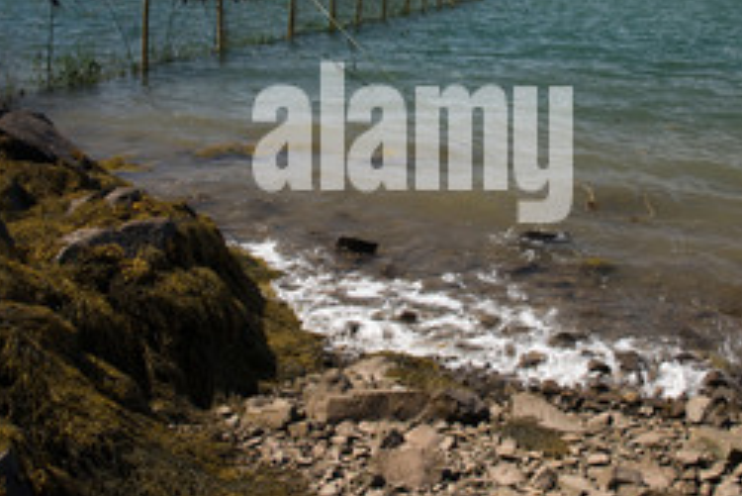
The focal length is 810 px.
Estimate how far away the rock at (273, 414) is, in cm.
568.4
